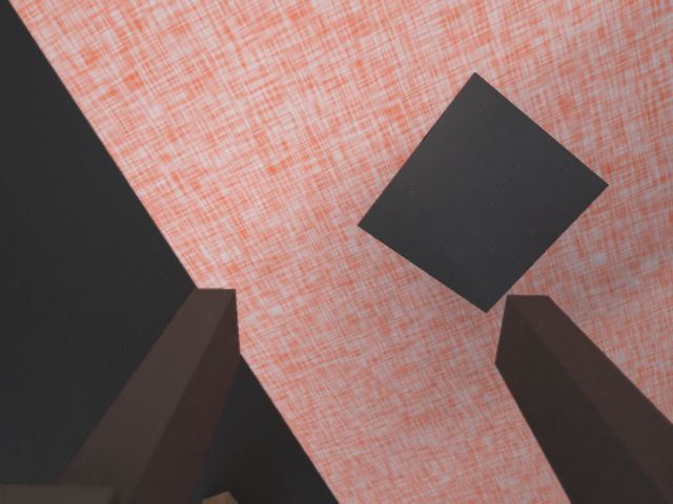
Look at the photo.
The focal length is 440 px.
Compare the depth of the tile at column 482, row 196 and the point at column 506, row 473; which is closer to the camera?
That's the tile at column 482, row 196.
Give me the range from the camera to the point at column 94, row 187. A rough figure will do.
The point at column 94, row 187 sits about 1009 mm away.
Guess how far the point at column 651, row 30 is from the lens. A rough figure will do.
I'd estimate 236 mm.
Pick the nearer of the point at column 407, row 44 and the point at column 392, row 378.
It's the point at column 407, row 44.
How far away from the viewer does the point at column 206, row 245 sit? A rough figure will do.
Maybe 279 mm.
What's the distance to the point at column 403, row 247 from the camera position? A rough figure will do.
It's roughly 278 mm from the lens.
